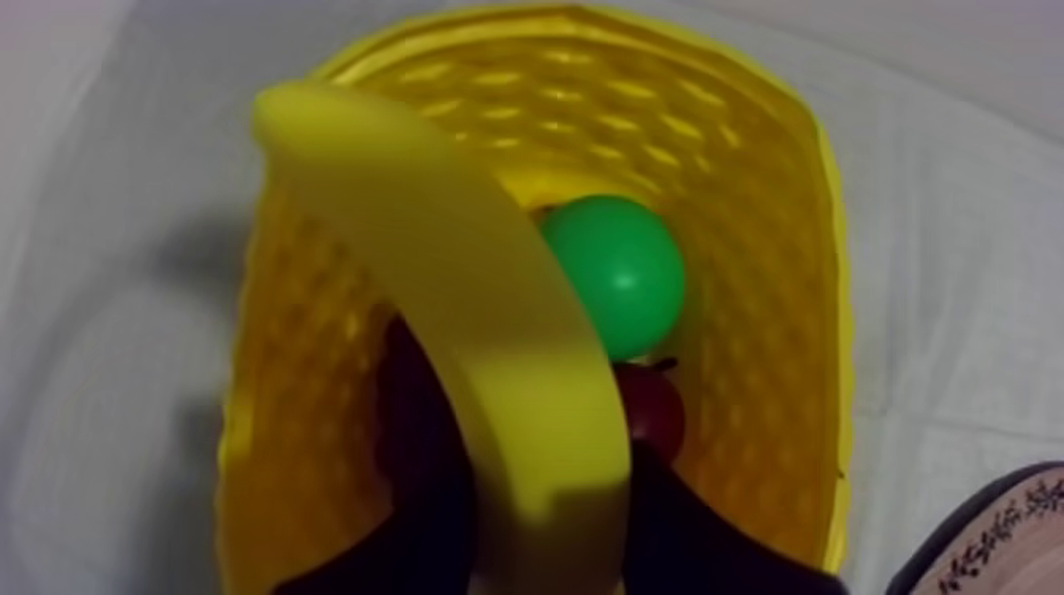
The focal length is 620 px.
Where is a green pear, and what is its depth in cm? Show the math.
Location: (618, 272)
Endpoints: (586, 197), (662, 337)
Span in pixels = √((662 − 586)² + (337 − 197)²) = 159 px
True span ≈ 7.0 cm
Distance from the camera = focal length × true span / span in pixels = 620 × 7.0 / 159 = 27.3 cm
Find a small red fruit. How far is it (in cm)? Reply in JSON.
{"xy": [653, 409], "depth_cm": 24.6}
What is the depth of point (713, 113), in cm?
25.3
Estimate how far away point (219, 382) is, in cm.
29.6
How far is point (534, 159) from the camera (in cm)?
31.3
